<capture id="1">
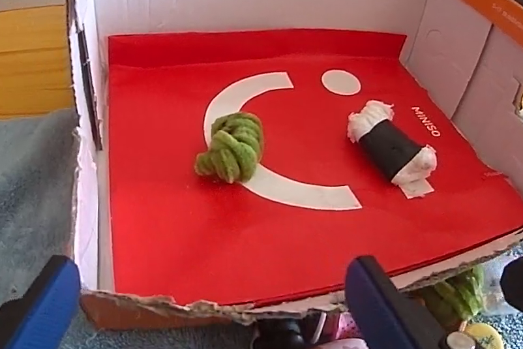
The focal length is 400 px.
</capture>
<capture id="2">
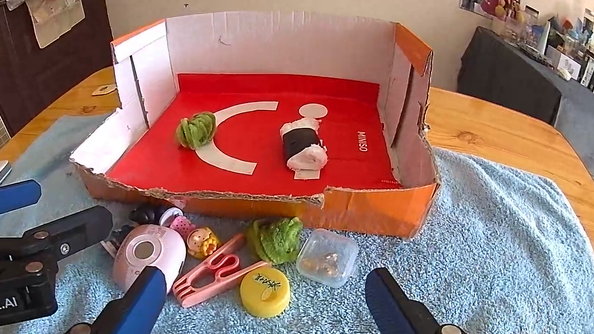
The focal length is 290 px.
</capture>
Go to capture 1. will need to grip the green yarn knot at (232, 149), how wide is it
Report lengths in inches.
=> about 1.2 inches
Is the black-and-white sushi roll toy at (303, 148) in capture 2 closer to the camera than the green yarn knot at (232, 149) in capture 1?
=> no
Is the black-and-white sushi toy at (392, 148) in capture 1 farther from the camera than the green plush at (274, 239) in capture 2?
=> yes
